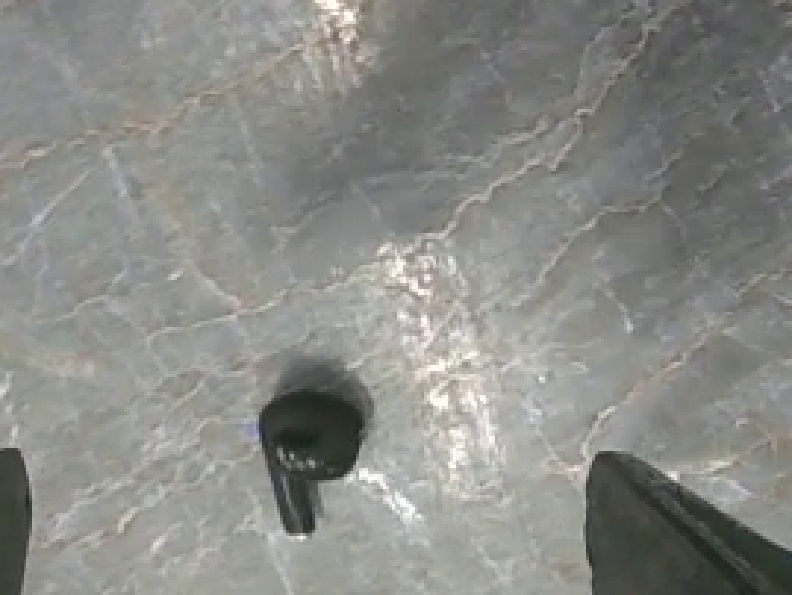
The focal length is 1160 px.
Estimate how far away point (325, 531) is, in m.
0.21
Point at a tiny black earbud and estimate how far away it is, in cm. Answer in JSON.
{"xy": [310, 431], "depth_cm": 19.6}
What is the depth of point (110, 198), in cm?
19.7
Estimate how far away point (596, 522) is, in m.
0.14
